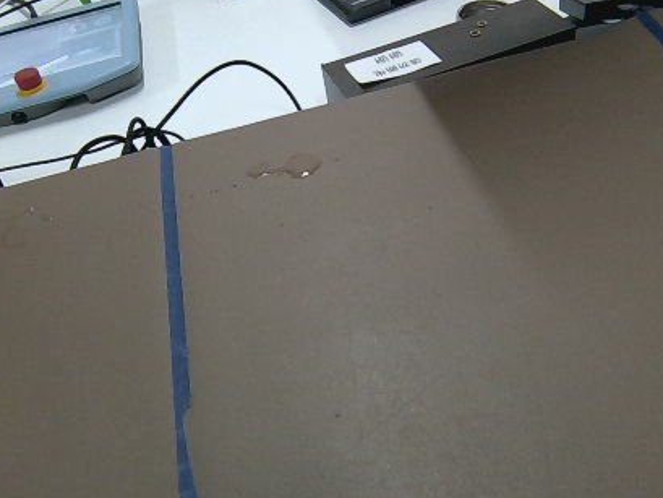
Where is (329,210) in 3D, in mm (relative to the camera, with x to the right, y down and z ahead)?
(-1, -26, 509)

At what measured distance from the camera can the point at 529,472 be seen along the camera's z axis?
0.343m

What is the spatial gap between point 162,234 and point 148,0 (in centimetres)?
67.5

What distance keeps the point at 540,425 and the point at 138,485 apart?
0.662 ft

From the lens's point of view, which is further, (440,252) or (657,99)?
(657,99)

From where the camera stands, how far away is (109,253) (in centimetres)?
51.2

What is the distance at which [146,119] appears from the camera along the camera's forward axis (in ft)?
2.771

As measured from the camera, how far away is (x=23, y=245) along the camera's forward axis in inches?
21.04

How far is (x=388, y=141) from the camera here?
0.557 meters

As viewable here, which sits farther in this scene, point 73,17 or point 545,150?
point 73,17

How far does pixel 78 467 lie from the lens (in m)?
0.385

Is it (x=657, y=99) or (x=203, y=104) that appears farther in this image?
(x=203, y=104)

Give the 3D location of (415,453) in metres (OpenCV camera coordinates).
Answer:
(0.041, 0.099, 0.360)

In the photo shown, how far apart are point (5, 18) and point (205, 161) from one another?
0.655 meters

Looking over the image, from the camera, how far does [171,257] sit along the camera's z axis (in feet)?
1.640

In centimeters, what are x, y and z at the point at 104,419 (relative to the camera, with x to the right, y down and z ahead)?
(-12.5, 9.4, 40.6)

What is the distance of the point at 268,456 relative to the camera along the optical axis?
1.221 feet

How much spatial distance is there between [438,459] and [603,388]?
0.299 feet

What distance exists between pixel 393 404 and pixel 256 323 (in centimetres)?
10.2

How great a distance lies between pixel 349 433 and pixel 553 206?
20.5 centimetres

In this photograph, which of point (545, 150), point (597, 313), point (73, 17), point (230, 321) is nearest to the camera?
point (597, 313)

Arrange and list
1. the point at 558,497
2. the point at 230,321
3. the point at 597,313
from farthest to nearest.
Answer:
the point at 230,321, the point at 597,313, the point at 558,497

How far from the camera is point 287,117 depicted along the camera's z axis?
1.977 ft
